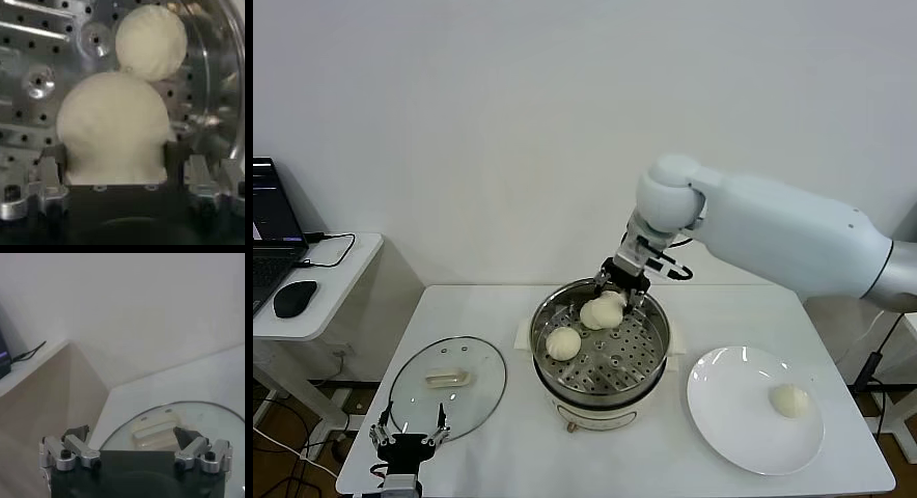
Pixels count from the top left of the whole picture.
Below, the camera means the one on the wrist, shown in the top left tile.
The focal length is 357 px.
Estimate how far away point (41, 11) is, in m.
0.354
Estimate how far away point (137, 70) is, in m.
0.348
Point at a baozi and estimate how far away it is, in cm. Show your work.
Position in the image: (150, 41)
Edges: (116, 43), (187, 43)
Size in pixels = 187 - 116 = 71 px
Physical size ≈ 7.0 cm
Depth = focal length · physical size / size in pixels = 357 · 7.0 / 71 = 35.2 cm
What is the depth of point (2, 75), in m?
0.346
